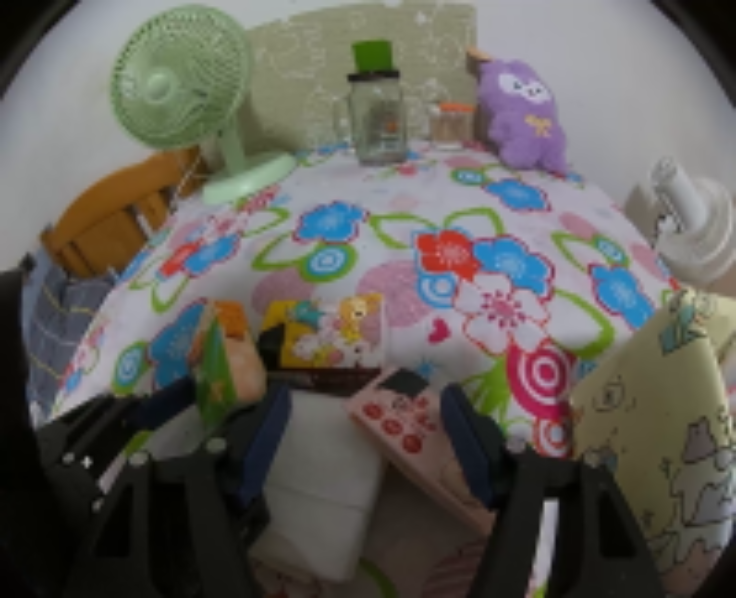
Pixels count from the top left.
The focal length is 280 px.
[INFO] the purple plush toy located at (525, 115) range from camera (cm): 28
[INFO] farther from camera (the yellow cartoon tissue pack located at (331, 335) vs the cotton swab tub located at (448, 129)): cotton swab tub
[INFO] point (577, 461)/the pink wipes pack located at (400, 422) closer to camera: point (577, 461)
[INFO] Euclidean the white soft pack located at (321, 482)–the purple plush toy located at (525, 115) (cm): 46
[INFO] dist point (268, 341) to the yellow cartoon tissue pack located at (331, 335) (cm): 4
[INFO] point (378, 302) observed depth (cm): 16
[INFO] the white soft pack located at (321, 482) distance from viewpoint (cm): 10
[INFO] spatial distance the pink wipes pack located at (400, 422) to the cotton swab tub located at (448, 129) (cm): 42
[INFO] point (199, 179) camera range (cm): 46
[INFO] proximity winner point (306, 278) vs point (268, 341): point (268, 341)
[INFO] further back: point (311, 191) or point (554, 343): point (311, 191)
